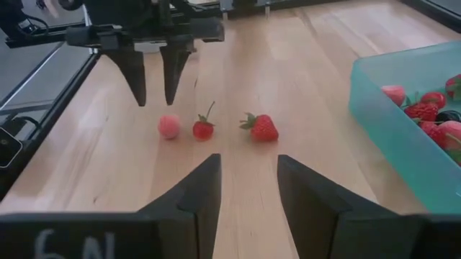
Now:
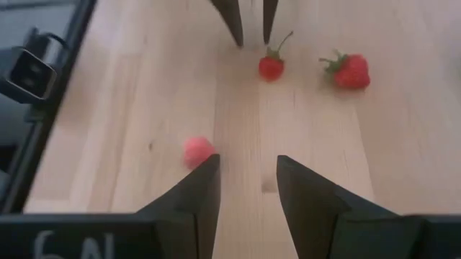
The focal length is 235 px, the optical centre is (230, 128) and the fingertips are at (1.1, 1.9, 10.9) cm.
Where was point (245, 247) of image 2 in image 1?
out of view
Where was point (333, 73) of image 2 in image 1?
[248, 129]
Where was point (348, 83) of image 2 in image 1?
[260, 136]
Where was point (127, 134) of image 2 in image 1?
[76, 191]
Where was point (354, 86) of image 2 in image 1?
[266, 139]
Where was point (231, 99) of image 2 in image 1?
[170, 158]
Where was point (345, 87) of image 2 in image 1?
[259, 140]
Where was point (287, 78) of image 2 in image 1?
[215, 139]
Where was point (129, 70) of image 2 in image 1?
[89, 140]
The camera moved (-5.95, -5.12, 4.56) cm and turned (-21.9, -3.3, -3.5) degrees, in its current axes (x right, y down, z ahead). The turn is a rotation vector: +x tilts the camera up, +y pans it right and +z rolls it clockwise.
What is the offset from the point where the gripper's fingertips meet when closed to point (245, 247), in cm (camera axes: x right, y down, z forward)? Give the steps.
Same point in image 1: out of view, so can't triangulate
Depth: about 18.9 cm
Right of the camera = (x - centre x) * depth / focal length = (245 - 230) * 18.9 / 235 = 1.2 cm
Down from the camera = (y - centre y) * depth / focal length = (247 - 128) * 18.9 / 235 = 9.6 cm
From the fingertips = (right, down, depth) - fingertips = (1.2, 9.6, 18.9) - (1.1, 1.9, 10.9) = (0.1, 7.7, 8.0) cm
Between the fingers? no
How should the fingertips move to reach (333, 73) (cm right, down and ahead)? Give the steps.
Same point in image 1: (248, 129)
Lens distortion: small
With the camera's turn undone = (248, 129) rotated by (21.9, 3.3, 3.5) degrees = (267, 36)
Shift in x = 267 - 333 = -66 px
Pixels from centre = 267 - 230 = 37 px
Depth = (focal length * move right - pixels from centre * move ahead) / shift = (235 * (-5.95) - 37 * 4.56) / (-66) = (-1398.25 - 168.72) / (-66) = -1566.97 / (-66) = 23.7 cm
Right of the camera = (x - centre x) * depth / focal length = (333 - 230) * 23.7 / 235 = 10.4 cm
Down from the camera = (y - centre y) * depth / focal length = (73 - 128) * 23.7 / 235 = -5.5 cm
From the fingertips = (right, down, depth) - fingertips = (10.4, -5.5, 23.7) - (1.1, 1.9, 10.9) = (9.3, -7.4, 12.8) cm
Between the fingers? no
